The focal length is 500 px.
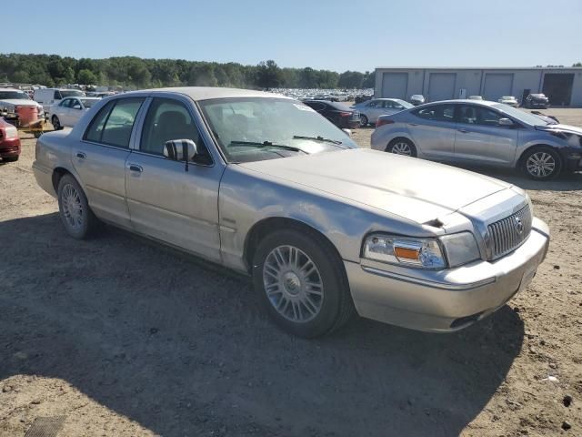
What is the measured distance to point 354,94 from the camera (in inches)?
3024

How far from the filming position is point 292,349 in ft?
11.2

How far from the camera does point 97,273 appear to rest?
15.4ft

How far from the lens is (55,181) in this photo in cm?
578

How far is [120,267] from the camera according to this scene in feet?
15.8

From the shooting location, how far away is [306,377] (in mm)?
3111

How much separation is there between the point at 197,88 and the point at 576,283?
3.94 metres

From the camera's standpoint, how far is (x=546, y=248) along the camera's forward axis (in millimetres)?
3758

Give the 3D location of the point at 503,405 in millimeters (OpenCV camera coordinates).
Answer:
(1215, 1069, 2854)

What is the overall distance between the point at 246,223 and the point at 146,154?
4.61 ft

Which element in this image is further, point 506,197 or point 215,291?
point 215,291

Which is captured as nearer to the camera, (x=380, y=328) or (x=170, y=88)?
(x=380, y=328)

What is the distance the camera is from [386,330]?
12.2ft

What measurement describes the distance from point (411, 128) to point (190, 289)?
303 inches

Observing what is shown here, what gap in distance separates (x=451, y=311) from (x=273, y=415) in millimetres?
1166

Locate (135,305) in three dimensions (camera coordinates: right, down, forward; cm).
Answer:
(-126, 71, 406)

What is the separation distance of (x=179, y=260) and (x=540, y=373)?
3.30 metres

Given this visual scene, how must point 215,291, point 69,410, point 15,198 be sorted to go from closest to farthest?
point 69,410 < point 215,291 < point 15,198

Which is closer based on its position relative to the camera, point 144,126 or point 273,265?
point 273,265

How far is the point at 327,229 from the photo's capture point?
3.19 metres

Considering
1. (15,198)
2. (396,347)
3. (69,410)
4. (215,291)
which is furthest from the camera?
(15,198)

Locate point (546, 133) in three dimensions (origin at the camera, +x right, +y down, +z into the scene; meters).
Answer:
(4.81, -1.60, 9.41)

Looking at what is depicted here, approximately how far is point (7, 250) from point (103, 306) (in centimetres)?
196
